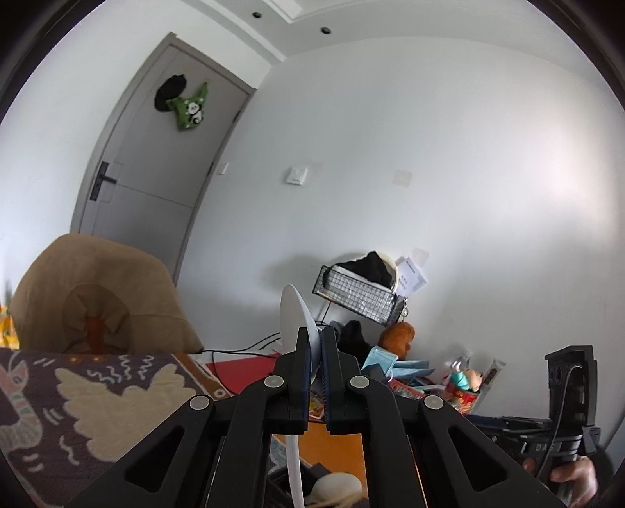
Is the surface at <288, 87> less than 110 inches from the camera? Yes
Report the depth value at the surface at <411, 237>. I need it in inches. 28.0
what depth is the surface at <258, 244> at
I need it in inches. 42.4
